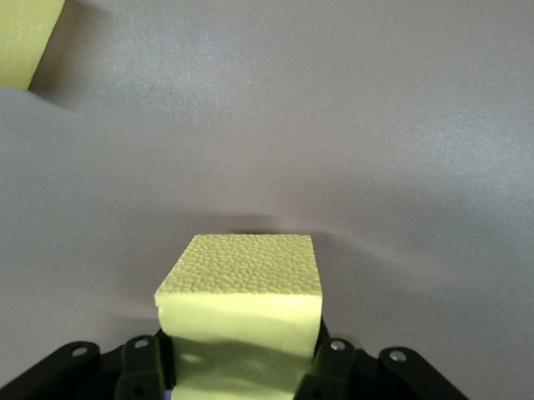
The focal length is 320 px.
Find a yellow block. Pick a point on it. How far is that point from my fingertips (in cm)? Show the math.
Where the fingertips would meet: pixel (249, 325), depth ≈ 16.4 cm
Yellow block: pixel (239, 297), depth ≈ 11.5 cm
Forward = object depth - fingertip depth = 11.5 - 16.4 = -4.9 cm
Right of the fingertips ≈ 0.0 cm
Down from the fingertips ≈ -2.9 cm
Straight-line distance = √(forward² + right² + down²) = √((-4.9)² + 0.0² + (-2.9)²) = 5.7 cm
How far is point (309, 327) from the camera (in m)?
0.118
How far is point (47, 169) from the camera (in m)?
0.209
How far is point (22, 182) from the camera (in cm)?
21.3
